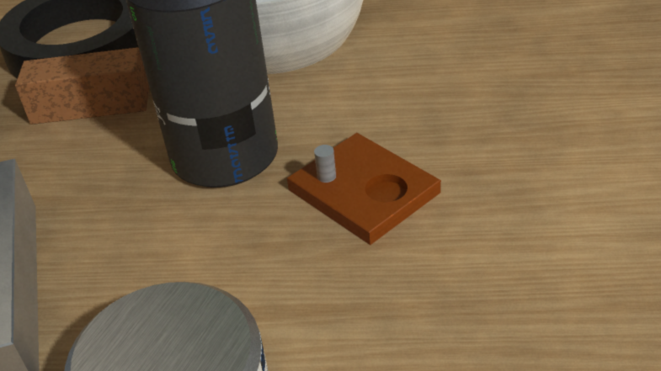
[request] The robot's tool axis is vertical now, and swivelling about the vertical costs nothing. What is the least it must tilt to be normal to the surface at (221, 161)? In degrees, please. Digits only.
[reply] 90
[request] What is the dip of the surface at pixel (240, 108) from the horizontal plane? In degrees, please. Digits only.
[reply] 90
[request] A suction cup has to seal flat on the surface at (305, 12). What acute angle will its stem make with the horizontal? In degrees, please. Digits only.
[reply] 2
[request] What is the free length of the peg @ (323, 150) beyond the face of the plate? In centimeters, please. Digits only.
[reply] 2
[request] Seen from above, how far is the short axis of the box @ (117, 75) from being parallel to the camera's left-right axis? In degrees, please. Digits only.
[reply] 89
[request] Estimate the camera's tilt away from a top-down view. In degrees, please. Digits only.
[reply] 49
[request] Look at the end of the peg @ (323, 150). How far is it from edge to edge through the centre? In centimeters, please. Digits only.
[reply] 1
